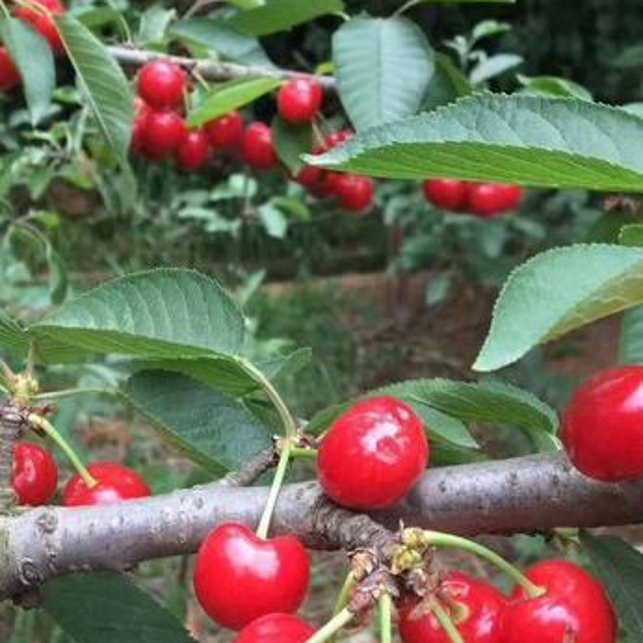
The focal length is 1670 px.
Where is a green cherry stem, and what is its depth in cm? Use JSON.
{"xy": [485, 556], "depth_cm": 27.7}
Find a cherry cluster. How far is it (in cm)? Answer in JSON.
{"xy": [435, 634], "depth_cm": 28.4}
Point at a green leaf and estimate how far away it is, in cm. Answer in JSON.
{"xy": [528, 145], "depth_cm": 25.1}
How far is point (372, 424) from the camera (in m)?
0.272
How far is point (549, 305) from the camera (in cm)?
23.7
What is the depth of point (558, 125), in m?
0.259
